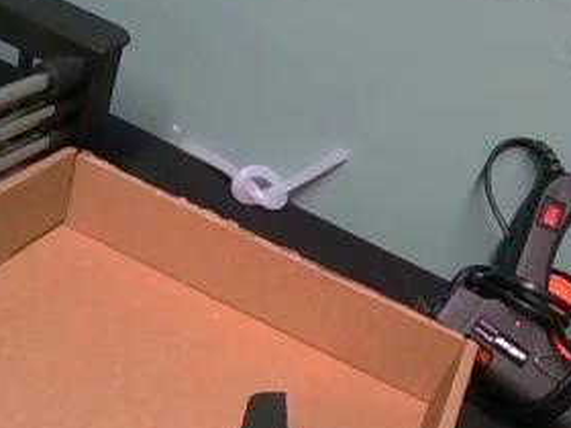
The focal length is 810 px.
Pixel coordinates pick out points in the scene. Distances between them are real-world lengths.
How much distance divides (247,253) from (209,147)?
13.1 cm

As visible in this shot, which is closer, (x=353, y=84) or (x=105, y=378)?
(x=105, y=378)

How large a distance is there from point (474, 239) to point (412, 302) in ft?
0.156

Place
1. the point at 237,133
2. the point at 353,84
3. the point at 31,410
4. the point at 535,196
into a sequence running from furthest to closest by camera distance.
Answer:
the point at 237,133 → the point at 353,84 → the point at 535,196 → the point at 31,410

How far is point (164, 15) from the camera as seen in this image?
45.5 cm

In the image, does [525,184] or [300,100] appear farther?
[300,100]

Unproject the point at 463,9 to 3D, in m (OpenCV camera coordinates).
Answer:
(0.085, -0.099, 0.375)

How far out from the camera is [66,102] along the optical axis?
36.2cm

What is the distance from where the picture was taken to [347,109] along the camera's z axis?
425 millimetres

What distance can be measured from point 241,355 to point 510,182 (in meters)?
0.159

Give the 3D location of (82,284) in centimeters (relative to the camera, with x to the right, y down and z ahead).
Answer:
(-8.5, 3.0, 36.5)

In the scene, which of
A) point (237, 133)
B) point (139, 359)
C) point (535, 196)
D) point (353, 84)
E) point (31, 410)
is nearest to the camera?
point (31, 410)

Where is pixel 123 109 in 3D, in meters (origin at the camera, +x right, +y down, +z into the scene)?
(-0.094, -0.062, 0.494)

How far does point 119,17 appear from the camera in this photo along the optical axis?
46.9 centimetres

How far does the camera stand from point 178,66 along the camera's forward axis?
46.4cm

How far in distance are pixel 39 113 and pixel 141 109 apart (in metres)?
0.141

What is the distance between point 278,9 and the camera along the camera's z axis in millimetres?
421

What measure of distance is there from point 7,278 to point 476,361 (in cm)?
20.1

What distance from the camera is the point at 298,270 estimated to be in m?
0.354

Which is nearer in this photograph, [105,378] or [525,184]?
[105,378]

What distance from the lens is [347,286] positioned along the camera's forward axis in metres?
0.348

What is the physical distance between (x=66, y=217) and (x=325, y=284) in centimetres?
12.8

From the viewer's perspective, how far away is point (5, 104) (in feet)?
1.075
